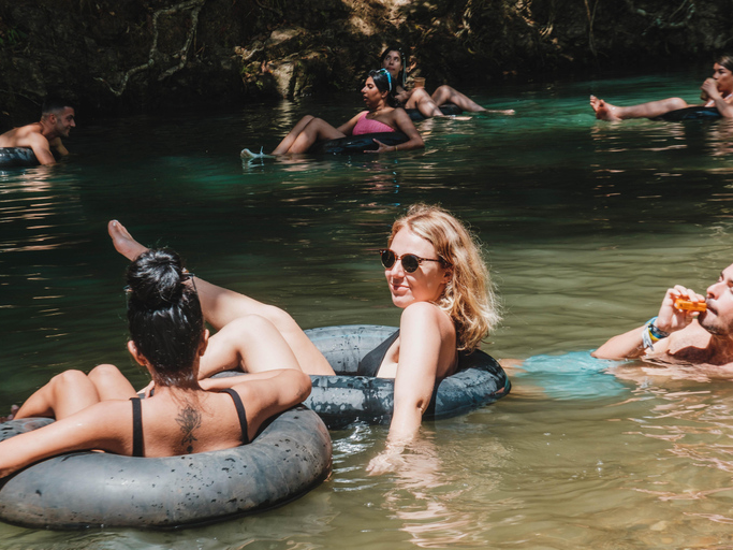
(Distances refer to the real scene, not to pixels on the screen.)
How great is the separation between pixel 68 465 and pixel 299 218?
546cm

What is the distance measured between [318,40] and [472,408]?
62.5ft

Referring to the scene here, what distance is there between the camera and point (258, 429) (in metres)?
3.22

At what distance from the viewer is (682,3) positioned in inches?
921

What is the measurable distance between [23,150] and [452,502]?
424 inches

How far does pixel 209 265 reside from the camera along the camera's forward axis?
6.60 m

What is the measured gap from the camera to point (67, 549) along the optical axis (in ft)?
8.95

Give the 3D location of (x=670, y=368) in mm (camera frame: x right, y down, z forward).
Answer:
(1597, 494, 4324)

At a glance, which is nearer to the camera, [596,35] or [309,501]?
[309,501]

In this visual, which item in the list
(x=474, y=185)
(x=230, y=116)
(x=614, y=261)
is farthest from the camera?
(x=230, y=116)

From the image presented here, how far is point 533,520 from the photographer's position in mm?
2818

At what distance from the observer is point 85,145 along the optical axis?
47.7ft

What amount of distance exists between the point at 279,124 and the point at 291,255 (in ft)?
30.8

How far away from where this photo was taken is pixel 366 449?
3522mm

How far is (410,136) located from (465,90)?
9406 mm

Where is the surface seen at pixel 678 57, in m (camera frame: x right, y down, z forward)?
(9.19, -6.39, 24.19)

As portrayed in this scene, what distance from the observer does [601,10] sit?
23449mm

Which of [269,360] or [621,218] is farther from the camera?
[621,218]

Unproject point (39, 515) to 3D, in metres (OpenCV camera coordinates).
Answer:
(-1.11, 0.81, 2.81)

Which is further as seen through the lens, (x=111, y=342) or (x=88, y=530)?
(x=111, y=342)

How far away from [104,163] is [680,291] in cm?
1020

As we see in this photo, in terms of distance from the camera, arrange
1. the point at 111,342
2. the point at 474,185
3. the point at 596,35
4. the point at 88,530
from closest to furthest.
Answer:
the point at 88,530
the point at 111,342
the point at 474,185
the point at 596,35

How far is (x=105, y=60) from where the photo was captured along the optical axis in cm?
1926
